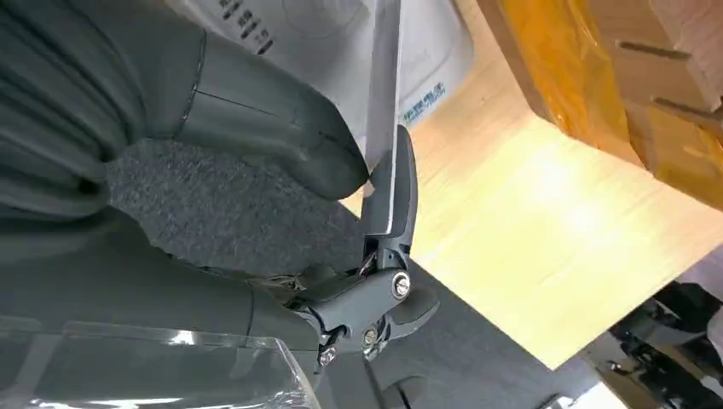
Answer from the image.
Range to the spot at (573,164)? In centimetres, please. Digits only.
27.9
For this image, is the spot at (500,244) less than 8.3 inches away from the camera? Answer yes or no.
No
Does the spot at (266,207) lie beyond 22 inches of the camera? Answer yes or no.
Yes
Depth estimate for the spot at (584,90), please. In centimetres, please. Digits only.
16.6
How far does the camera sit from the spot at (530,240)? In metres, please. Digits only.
0.314
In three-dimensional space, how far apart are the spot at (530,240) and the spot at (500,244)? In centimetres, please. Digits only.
3.1
